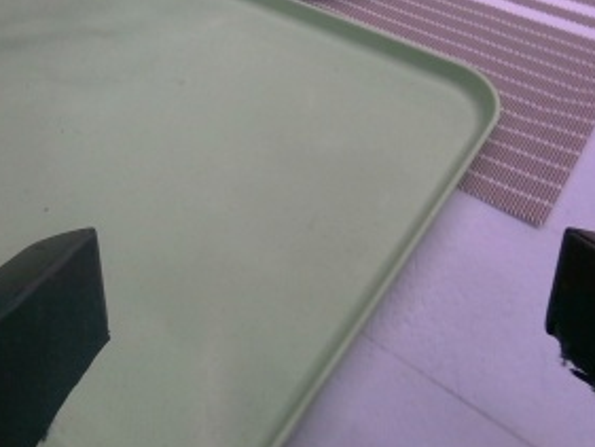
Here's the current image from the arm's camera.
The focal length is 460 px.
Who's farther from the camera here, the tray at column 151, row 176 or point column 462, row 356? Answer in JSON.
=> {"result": "tray at column 151, row 176"}
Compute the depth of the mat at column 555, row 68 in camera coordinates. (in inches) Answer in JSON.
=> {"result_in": 10.6}
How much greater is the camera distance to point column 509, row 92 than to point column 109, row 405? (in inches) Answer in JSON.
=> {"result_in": 3.4}
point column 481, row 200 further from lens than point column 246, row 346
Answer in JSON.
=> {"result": true}
